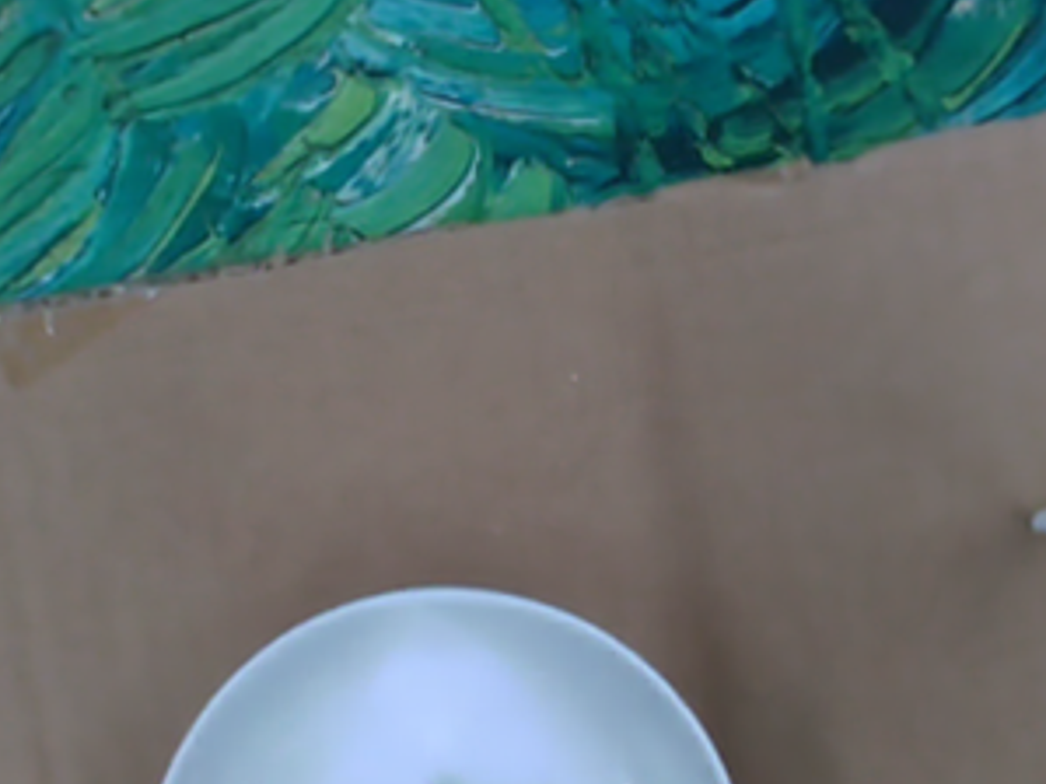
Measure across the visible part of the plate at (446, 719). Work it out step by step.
Actual span ≈ 8.8 cm
Edge pixels: (184, 743), (697, 718)
Span in the image = √((697 − 184)² + (743 − 718)²) = 514 px
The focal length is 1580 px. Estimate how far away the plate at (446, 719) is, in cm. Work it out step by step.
Distance = focal length × actual span / span in the image = 1580 × 8.8 / 514 = 27.1 cm
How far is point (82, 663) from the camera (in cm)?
29.1
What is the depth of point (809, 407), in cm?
28.5
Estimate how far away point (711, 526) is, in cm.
28.6
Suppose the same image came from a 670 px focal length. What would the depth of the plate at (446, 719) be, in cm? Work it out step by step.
Distance = focal length × actual span / span in the image = 670 × 8.8 / 514 = 11.5 cm
